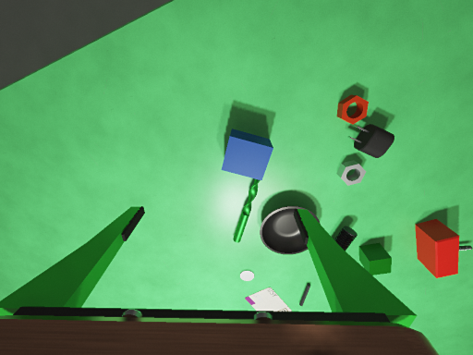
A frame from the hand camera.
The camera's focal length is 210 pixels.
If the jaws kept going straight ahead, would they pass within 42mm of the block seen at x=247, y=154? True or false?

true

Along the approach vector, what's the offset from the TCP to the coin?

145mm

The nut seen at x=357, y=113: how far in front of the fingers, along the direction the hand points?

145mm

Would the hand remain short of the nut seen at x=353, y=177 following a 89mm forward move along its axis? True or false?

true

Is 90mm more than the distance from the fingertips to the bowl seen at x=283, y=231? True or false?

false

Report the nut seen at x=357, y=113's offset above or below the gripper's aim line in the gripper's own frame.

up by 27mm

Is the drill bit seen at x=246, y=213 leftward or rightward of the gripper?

right

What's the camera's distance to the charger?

223mm

